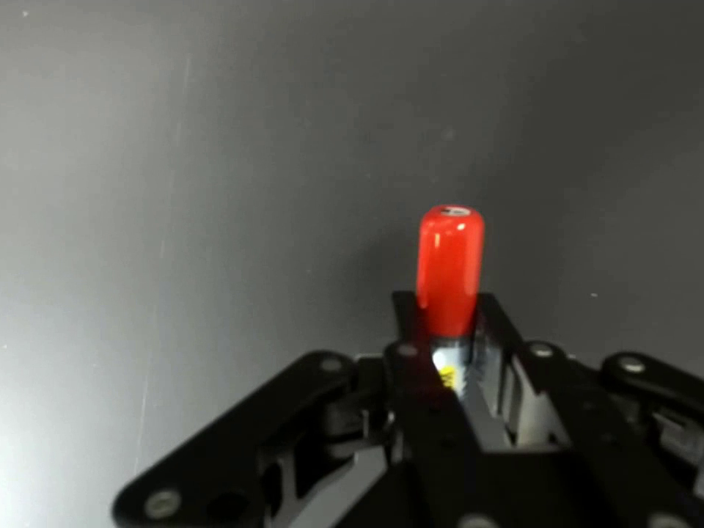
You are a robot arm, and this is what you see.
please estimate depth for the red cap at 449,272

That's 15.8 cm.

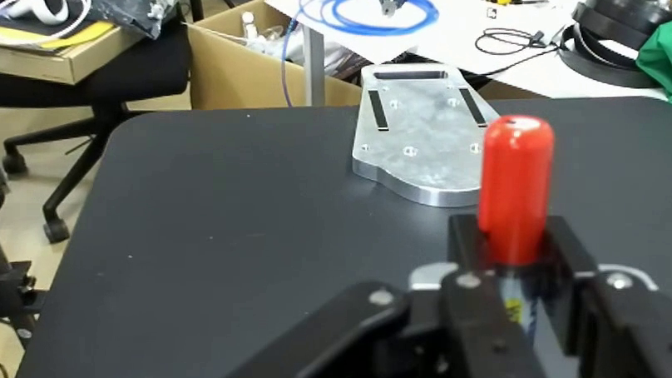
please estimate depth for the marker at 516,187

That's 15.6 cm.

